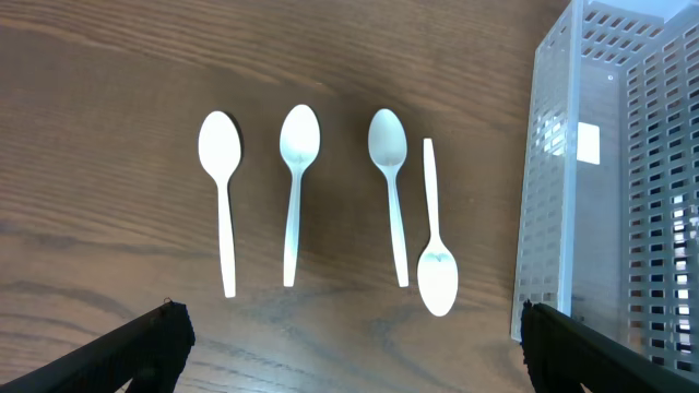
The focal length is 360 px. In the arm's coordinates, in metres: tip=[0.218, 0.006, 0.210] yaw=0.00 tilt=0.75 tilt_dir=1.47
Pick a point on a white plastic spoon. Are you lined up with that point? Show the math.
White plastic spoon: at (220, 141)
Where the gripper would land if lowered vertically: (325, 307)
Error right in the picture ≈ -0.103 m
Error up in the picture ≈ 0.145 m
Picture right, in the arm's axes = (cos(yaw), sin(yaw)) = (cos(0.00), sin(0.00)) = (1.000, 0.000)
Picture up, in the arm's axes = (-sin(yaw), cos(yaw)) = (0.000, 1.000)
Move = error right * picture right + error up * picture up = -0.103 * (1.000, 0.000) + 0.145 * (0.000, 1.000) = (-0.103, 0.145) m
Target = tip + move = (0.218, 0.006) + (-0.103, 0.145) = (0.115, 0.151) m
Length of the move = sqrt((-0.103)^2 + 0.145^2) = 0.178 m
Lined up (within 0.02 m)? 0.178 >= 0.02, so no
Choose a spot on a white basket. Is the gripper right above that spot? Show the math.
White basket: at (607, 263)
Where the gripper would land if lowered vertically: (325, 307)
Error right in the picture ≈ 0.269 m
Error up in the picture ≈ 0.042 m
Picture right, in the arm's axes = (cos(yaw), sin(yaw)) = (cos(0.00), sin(0.00)) = (1.000, 0.000)
Picture up, in the arm's axes = (-sin(yaw), cos(yaw)) = (0.000, 1.000)
Move = error right * picture right + error up * picture up = 0.269 * (1.000, 0.000) + 0.042 * (0.000, 1.000) = (0.269, 0.042) m
Target = tip + move = (0.218, 0.006) + (0.269, 0.042) = (0.487, 0.048) m
Length of the move = sqrt(0.269^2 + 0.042^2) = 0.272 m
Lined up (within 0.02 m)? 0.272 >= 0.02, so no
